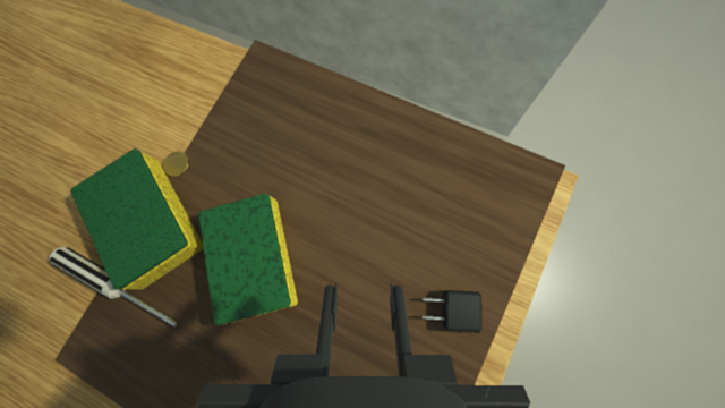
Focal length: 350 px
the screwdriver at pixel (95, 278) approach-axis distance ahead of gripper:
10.4 cm
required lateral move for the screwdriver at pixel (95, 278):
Left
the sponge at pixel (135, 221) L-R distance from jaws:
17.9 cm to the left
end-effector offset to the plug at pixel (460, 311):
6.9 cm to the right, 8.2 cm down and 6.9 cm forward
